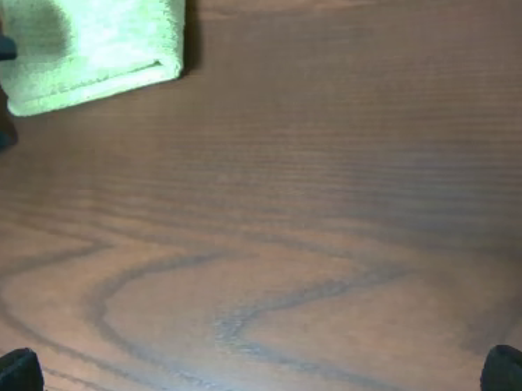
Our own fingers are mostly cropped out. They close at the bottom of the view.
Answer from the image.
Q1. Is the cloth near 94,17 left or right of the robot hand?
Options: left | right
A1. left

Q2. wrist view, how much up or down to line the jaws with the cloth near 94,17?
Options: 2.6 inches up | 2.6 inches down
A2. 2.6 inches up

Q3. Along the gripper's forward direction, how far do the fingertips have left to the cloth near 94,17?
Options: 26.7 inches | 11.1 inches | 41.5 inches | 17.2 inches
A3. 11.1 inches

